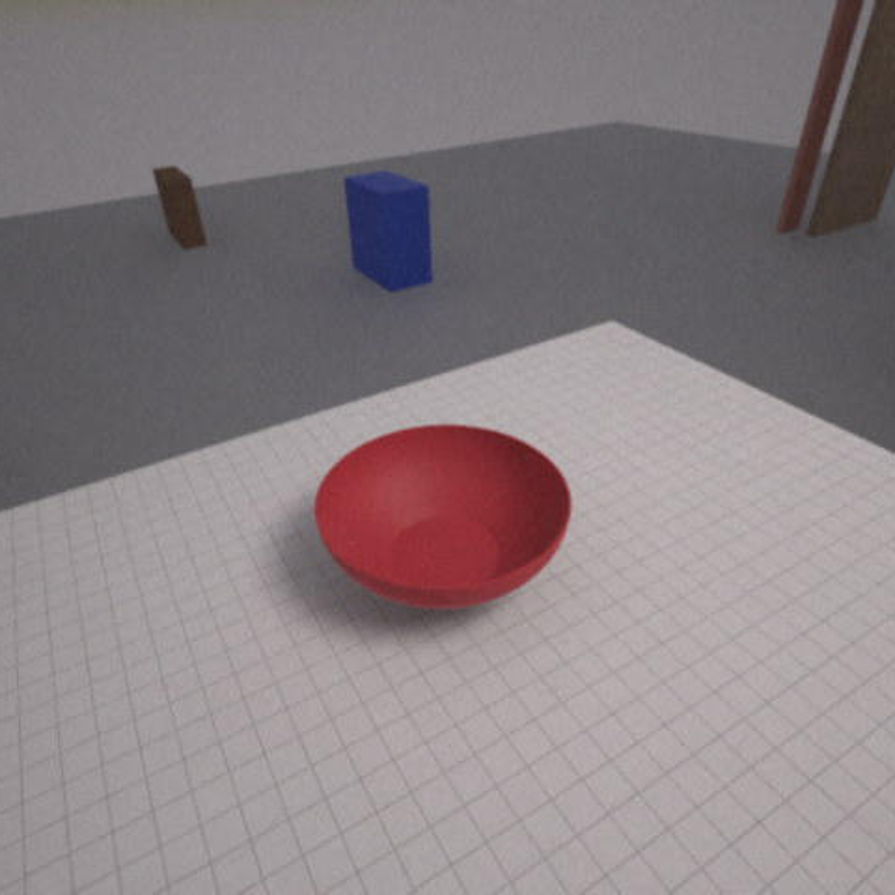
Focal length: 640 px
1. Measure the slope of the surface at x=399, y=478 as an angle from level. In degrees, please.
roughly 47°
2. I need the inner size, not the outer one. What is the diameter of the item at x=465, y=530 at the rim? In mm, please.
roughly 119 millimetres
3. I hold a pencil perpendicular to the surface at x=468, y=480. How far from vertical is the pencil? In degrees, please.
roughly 42°
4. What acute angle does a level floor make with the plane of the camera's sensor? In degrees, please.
roughly 55°
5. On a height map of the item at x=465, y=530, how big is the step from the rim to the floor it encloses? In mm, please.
roughly 39 millimetres
